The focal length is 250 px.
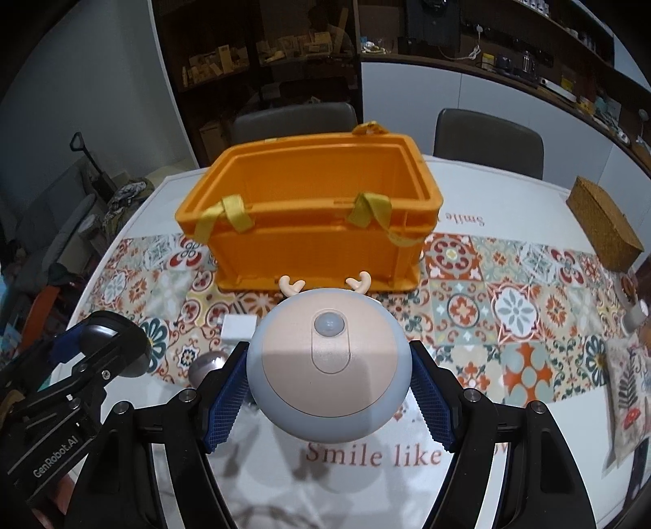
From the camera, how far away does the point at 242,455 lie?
22.1cm

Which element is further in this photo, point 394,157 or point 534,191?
point 534,191

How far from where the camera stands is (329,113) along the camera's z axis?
0.588 m

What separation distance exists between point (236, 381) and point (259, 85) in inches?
77.87

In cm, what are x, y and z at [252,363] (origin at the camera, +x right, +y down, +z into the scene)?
(-3.1, 3.3, 9.4)

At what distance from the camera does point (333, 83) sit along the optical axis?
104.9 cm

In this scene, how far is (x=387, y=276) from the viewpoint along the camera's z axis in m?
0.325

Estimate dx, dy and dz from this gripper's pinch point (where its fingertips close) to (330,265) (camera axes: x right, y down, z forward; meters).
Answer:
(0.001, -0.054, 0.184)

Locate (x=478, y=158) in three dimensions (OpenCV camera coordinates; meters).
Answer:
(0.412, -0.335, 0.543)

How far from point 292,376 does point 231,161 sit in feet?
1.224

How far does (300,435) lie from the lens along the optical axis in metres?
0.083

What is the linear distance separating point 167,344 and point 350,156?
39.8cm

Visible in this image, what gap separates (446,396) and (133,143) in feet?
6.983

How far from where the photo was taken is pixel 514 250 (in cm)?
36.0

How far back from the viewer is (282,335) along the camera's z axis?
0.095 m

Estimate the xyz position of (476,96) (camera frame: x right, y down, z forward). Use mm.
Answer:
(592, -739, 675)

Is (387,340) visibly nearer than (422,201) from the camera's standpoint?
Yes

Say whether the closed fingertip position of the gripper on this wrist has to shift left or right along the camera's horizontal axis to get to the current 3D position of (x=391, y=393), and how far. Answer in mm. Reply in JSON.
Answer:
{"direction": "right", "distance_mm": 22}

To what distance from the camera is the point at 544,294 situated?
0.301m

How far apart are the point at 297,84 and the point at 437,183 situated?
3.604ft

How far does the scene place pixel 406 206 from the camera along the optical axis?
215 mm

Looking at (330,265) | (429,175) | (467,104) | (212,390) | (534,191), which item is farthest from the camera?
(467,104)

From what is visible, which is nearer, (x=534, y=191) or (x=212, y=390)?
(x=212, y=390)

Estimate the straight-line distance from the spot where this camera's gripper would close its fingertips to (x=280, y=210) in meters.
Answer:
0.151

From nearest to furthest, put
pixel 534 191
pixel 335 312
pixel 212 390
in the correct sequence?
pixel 212 390, pixel 335 312, pixel 534 191

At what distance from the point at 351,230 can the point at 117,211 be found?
4.796 feet

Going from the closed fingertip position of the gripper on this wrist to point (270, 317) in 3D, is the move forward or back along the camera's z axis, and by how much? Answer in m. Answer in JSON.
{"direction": "back", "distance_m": 0.026}
